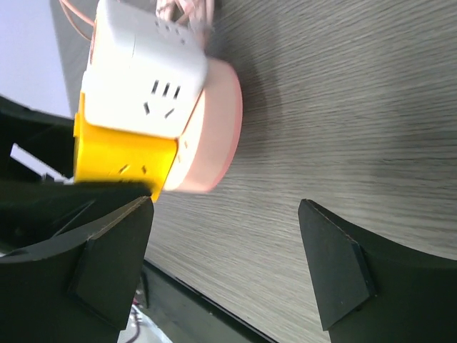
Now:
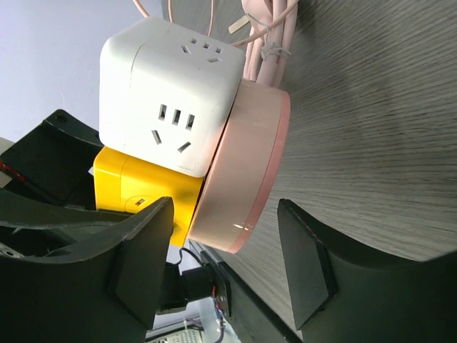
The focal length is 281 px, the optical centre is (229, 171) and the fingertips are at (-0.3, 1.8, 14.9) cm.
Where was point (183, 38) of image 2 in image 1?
[150, 22]
